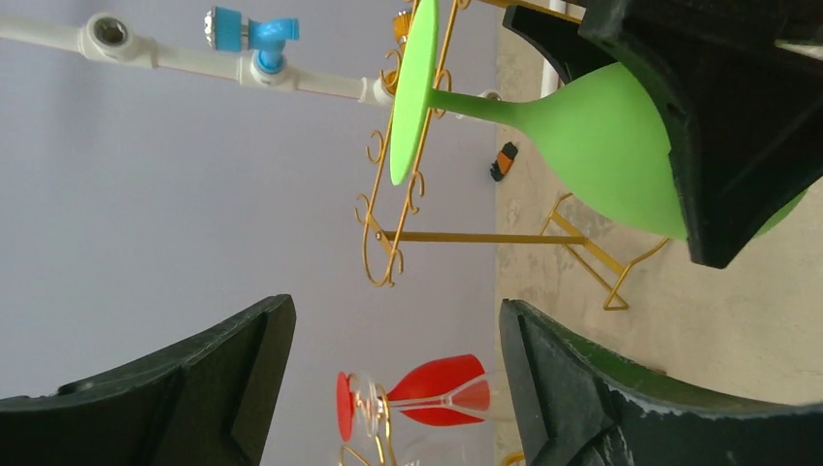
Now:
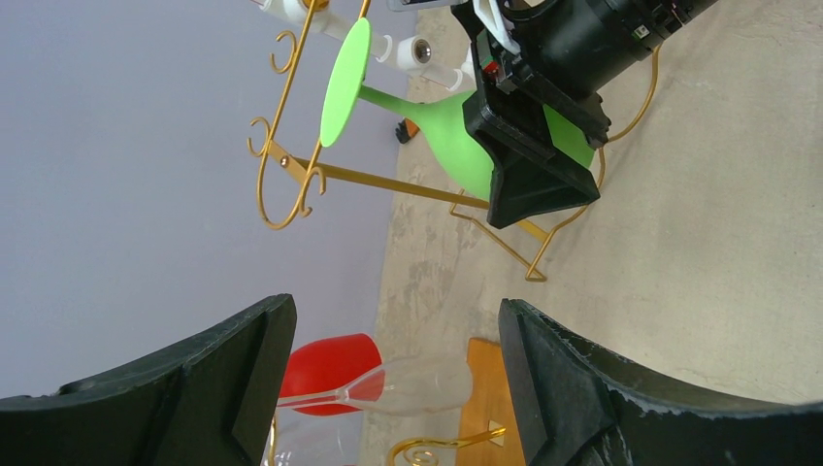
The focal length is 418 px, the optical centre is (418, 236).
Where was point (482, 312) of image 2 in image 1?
[589, 329]
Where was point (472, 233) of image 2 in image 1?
[568, 256]
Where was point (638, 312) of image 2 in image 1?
[742, 313]
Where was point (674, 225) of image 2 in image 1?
hidden
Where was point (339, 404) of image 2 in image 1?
[444, 408]
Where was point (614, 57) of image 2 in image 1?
moved
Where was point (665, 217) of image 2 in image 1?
hidden
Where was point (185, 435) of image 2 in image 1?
on the gripper
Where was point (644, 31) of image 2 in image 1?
moved
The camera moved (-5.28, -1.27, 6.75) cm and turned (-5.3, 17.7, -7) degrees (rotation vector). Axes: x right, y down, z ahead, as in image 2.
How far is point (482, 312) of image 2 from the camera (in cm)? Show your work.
In image 1: (589, 329)
Lens distortion: small
Without the rotation = (589, 329) rotated by (5.3, -17.7, 7) degrees = (441, 295)
Shift in x = 441 - 482 = -41 px
Pixels from centre = 441 - 418 = 23 px
Depth = (focal length * move right - pixels from centre * move ahead) / shift = (418 * (-5.28) - 23 * 6.75) / (-41) = (-2207.04 - 155.25) / (-41) = -2362.29 / (-41) = 57.6 cm
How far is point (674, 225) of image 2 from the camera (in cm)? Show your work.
In image 1: hidden, so can't triangulate
Depth: about 40.9 cm
